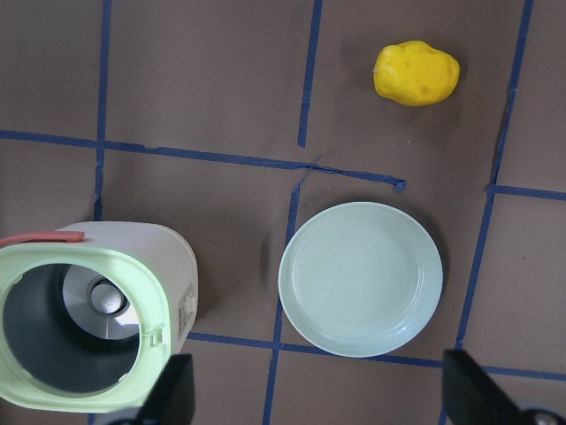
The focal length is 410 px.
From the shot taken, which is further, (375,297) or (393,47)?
(375,297)

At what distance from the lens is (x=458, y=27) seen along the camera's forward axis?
47.0cm

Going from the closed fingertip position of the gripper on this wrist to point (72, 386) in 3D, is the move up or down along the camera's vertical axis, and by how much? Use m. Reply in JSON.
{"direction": "down", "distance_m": 0.115}

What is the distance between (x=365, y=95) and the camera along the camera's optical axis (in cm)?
48.6

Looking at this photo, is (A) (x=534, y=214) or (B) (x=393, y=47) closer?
(B) (x=393, y=47)

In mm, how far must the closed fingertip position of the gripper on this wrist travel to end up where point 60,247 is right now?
293

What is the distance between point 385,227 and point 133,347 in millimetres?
329

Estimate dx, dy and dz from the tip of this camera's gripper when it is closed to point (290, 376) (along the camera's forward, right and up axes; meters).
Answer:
(0.395, -0.008, -0.166)

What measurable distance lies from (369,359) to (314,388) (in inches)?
3.33

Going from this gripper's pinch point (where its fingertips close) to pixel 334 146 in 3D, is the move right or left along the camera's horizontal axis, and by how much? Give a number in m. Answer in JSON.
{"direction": "right", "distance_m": 0.046}

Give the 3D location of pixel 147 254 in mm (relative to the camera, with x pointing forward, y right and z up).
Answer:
(388, -134, -42)

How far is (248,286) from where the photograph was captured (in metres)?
0.534

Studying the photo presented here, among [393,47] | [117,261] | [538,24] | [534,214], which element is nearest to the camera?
[117,261]

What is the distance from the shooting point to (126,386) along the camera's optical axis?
355 millimetres

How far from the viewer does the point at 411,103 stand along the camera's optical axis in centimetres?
45.2

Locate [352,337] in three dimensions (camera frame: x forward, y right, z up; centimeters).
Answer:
(52.9, 8.3, -16.6)

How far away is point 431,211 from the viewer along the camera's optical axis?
0.509 meters

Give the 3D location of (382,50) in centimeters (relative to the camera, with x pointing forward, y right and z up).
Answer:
(44.5, 10.2, 17.4)

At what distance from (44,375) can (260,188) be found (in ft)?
0.991

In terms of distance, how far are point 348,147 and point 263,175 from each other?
110 mm

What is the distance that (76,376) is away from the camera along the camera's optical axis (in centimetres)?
42.0

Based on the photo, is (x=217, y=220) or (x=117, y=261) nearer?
(x=117, y=261)

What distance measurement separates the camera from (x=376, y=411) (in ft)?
1.839

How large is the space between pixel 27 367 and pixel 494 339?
546mm

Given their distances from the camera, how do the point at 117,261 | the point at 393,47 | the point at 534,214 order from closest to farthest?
the point at 117,261, the point at 393,47, the point at 534,214

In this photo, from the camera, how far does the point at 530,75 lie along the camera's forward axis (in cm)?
47.7

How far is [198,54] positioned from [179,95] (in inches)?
2.07
